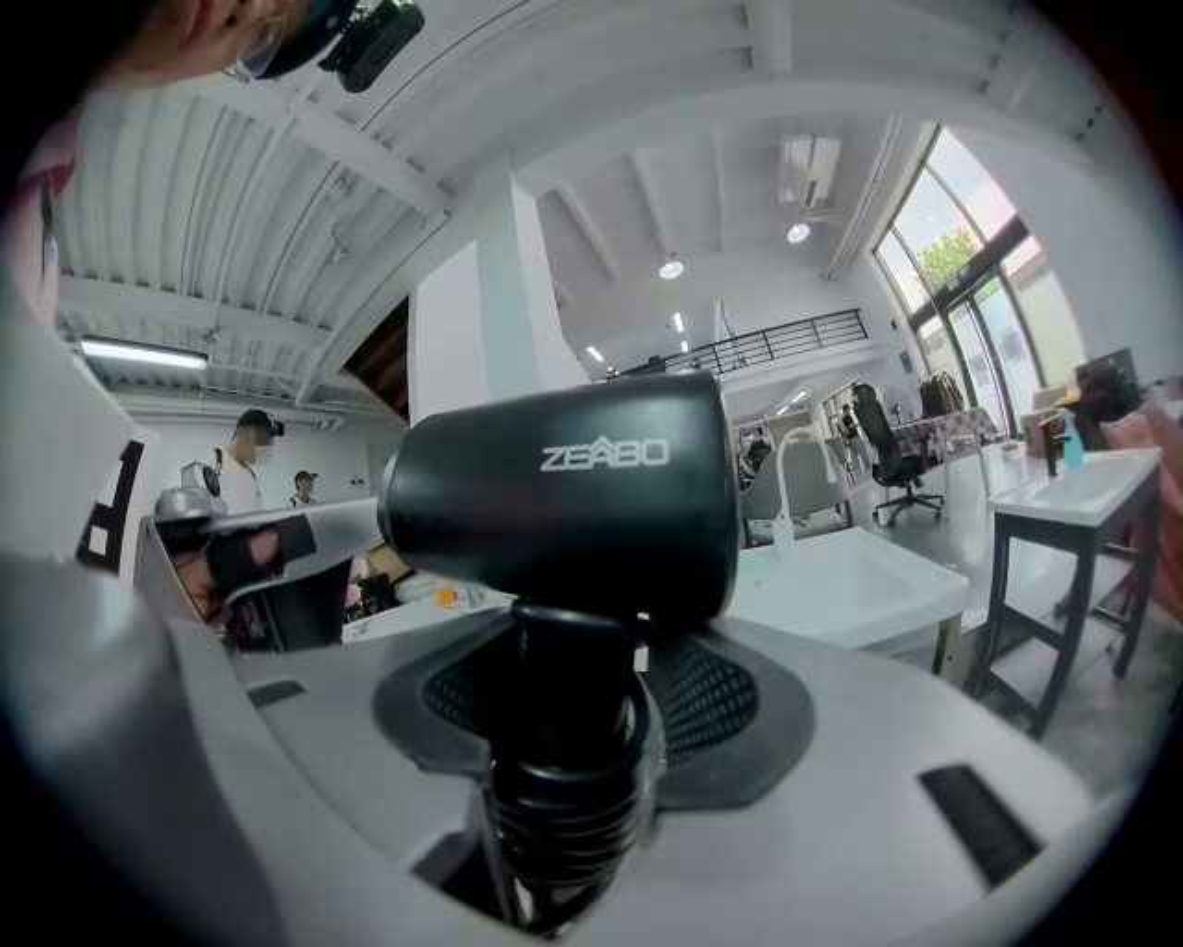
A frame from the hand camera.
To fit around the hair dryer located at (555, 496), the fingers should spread 2.9 in.
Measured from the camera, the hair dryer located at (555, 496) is 3.2 in away.
